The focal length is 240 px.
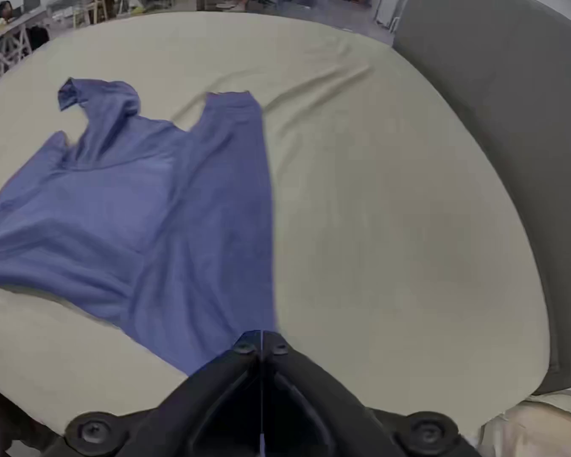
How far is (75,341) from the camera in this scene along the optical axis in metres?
0.160

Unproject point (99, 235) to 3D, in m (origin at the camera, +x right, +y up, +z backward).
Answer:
(-0.205, -0.008, -0.213)

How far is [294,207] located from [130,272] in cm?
19.5

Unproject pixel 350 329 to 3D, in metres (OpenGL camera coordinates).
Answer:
(0.066, -0.099, -0.223)

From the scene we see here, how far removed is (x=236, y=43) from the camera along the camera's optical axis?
55.7 centimetres

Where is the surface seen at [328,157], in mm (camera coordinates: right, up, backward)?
(65, 104, -343)

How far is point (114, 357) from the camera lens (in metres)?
0.166

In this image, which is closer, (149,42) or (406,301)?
(406,301)

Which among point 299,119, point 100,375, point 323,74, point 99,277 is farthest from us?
point 323,74

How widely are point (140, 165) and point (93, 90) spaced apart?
0.939 ft

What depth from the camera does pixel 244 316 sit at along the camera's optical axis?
211 mm

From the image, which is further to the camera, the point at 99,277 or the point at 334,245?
the point at 334,245

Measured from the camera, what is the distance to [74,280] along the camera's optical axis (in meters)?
0.179

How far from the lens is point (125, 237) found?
0.720 ft

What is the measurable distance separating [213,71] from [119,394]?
0.575 metres

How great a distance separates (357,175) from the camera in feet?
1.098

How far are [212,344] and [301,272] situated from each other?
0.112 m

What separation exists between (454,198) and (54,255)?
1.952 ft

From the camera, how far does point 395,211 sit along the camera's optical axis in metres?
0.314

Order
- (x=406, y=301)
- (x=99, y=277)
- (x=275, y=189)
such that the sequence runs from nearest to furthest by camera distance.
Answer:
(x=99, y=277) → (x=406, y=301) → (x=275, y=189)

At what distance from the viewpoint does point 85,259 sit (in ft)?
0.645

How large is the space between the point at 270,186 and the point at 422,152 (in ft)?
1.063

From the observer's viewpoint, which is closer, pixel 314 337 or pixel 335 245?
pixel 314 337
